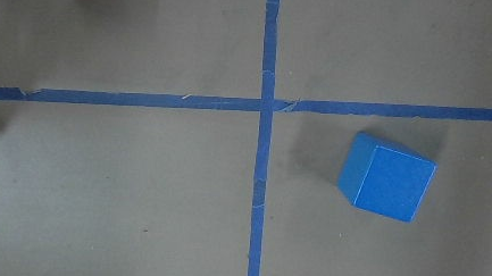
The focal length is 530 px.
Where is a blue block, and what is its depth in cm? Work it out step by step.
Location: (386, 176)
Opposite edges: (343, 162), (424, 194)
Span in the image = √((424 − 343)² + (194 − 162)²) = 87 px
True span ≈ 6.7 cm
Distance = focal length × true span / span in the image = 530 × 6.7 / 87 = 40.8 cm
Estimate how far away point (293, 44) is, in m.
0.404
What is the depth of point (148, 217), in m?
0.438
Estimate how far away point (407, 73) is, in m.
0.413
